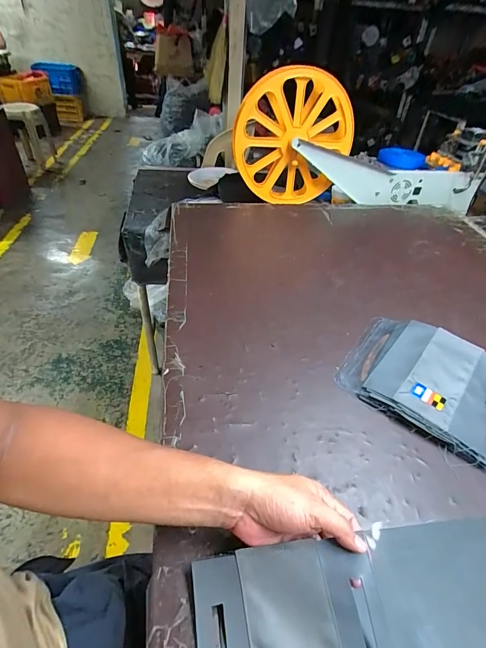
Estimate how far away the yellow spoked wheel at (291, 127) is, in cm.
104.7
